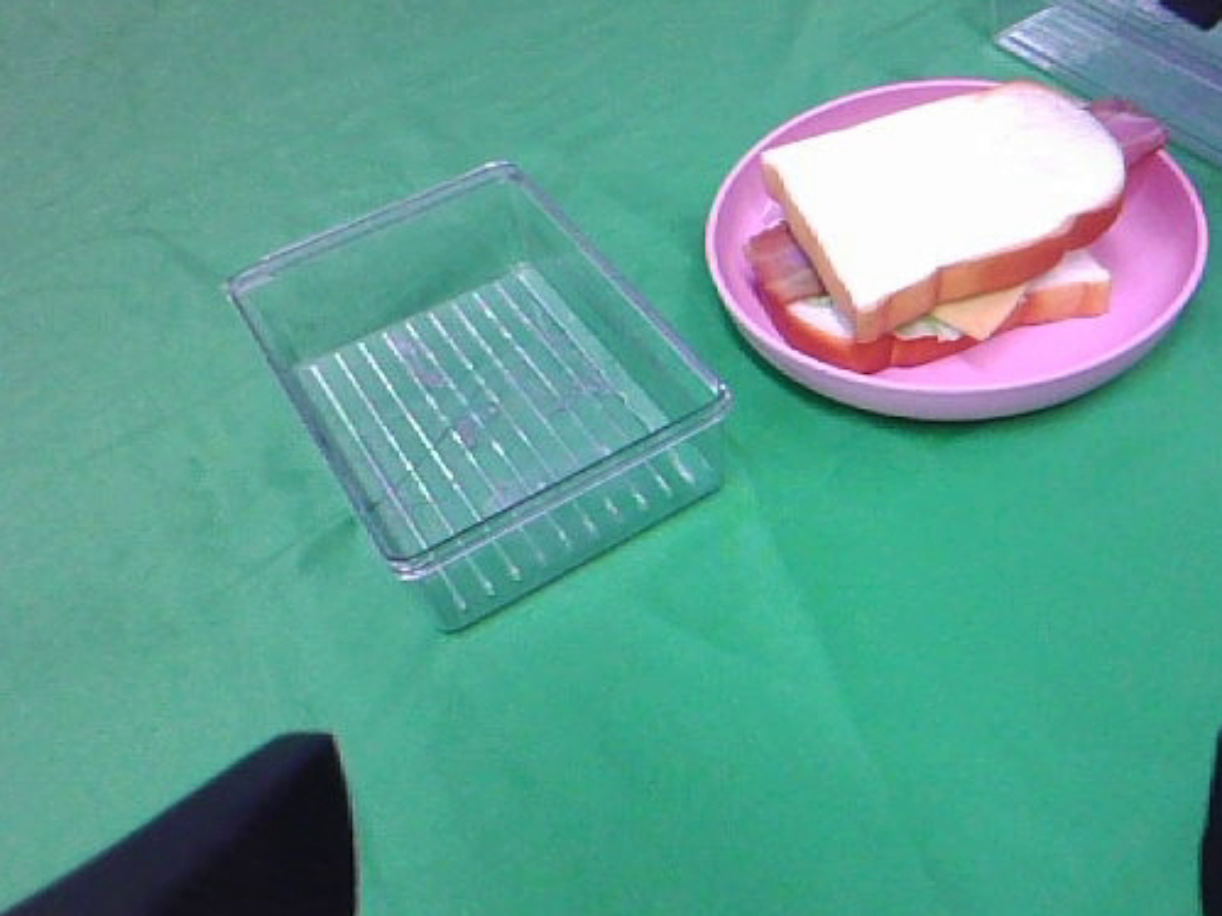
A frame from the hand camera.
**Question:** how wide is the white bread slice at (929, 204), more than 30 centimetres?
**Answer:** No

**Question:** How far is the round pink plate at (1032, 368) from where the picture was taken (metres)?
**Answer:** Roughly 0.50 metres

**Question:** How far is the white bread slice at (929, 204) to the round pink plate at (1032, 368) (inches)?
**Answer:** Roughly 3 inches

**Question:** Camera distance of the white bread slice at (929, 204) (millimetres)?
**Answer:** Roughly 496 millimetres

